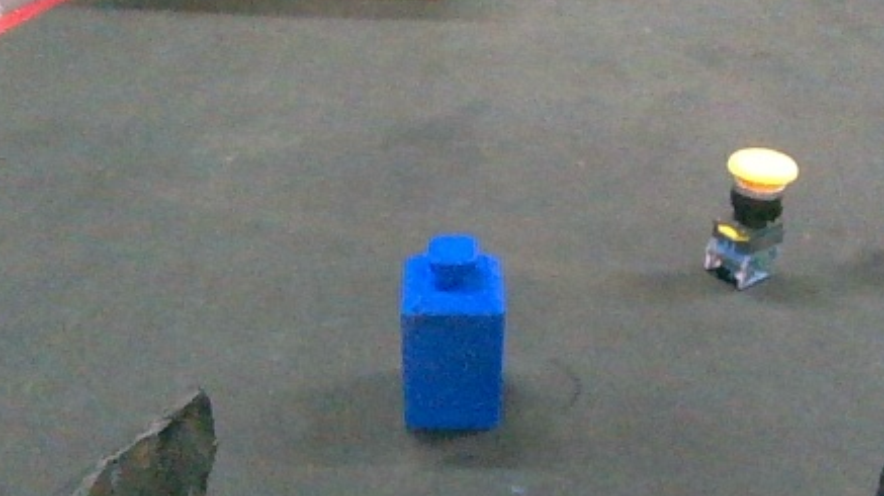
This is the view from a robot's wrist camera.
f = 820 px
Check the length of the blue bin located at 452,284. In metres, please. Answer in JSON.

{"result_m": 0.096}

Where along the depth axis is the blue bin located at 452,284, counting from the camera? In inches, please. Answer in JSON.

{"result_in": 14.7}

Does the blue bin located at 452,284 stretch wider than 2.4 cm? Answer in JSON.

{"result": true}

